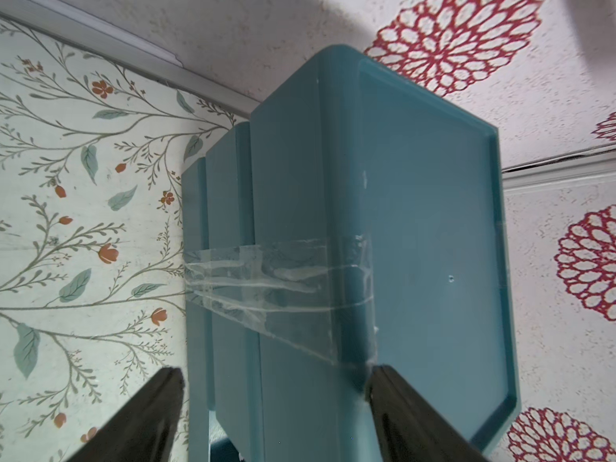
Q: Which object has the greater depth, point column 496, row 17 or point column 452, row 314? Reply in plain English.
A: As for point column 496, row 17 and point column 452, row 314, the farther away is point column 496, row 17.
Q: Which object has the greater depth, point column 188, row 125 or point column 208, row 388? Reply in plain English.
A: As for point column 188, row 125 and point column 208, row 388, the farther away is point column 188, row 125.
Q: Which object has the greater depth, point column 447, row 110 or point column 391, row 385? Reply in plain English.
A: As for point column 447, row 110 and point column 391, row 385, the farther away is point column 447, row 110.
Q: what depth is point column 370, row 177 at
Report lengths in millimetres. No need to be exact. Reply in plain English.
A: Along the camera's viewing axis, point column 370, row 177 is 115 mm out.
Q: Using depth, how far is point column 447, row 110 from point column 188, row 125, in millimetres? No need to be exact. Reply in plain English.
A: distance from point column 447, row 110 to point column 188, row 125 is roughly 247 mm
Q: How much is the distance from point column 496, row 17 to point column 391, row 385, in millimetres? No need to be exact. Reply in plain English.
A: distance from point column 496, row 17 to point column 391, row 385 is roughly 327 mm
